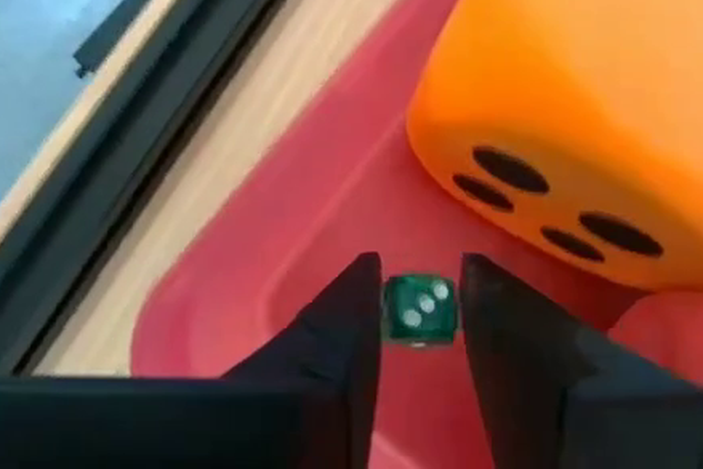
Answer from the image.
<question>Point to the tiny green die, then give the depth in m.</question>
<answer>(415, 314), 0.096 meters</answer>
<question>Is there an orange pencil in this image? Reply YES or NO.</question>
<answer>NO.</answer>
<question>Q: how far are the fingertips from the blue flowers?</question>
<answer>Not found.</answer>
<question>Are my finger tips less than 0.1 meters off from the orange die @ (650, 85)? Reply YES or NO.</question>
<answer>YES.</answer>
